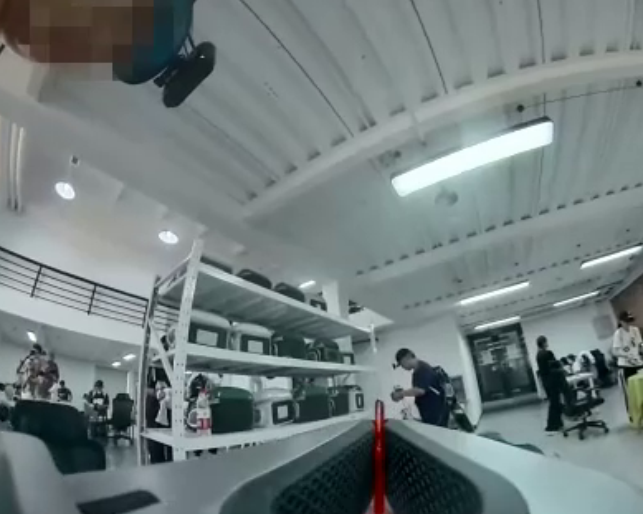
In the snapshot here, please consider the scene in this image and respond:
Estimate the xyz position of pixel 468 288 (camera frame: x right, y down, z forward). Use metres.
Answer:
(2.926, 0.569, 4.395)

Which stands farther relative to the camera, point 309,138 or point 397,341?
point 397,341

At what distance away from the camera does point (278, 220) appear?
274.4 cm

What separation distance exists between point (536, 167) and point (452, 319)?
3.833 metres

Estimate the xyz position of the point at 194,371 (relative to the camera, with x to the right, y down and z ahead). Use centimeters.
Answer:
(-93.2, 76.2, 162.3)

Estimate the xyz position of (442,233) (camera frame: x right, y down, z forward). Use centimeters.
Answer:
(149.6, -33.0, 291.4)

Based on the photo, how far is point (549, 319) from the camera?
396.8cm

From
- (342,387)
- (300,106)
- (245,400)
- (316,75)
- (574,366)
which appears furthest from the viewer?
(574,366)

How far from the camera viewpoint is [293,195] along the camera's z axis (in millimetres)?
2144

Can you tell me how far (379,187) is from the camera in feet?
7.576

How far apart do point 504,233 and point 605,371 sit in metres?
5.038

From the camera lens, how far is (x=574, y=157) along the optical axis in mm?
1634

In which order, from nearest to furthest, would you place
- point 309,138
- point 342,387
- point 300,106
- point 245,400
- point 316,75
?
point 245,400
point 316,75
point 300,106
point 309,138
point 342,387

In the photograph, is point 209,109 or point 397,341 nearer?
point 209,109

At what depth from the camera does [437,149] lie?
6.194 feet

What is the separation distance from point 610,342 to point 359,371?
603.6 centimetres

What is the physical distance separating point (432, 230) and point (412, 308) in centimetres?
255.1

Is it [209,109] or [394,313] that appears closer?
[209,109]

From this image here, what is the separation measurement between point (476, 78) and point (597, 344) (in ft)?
20.196

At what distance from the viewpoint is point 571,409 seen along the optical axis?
1.861 meters

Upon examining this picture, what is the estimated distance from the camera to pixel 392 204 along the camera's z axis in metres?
2.504

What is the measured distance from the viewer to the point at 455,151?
1487 millimetres

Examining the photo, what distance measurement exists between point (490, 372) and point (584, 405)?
9.443ft
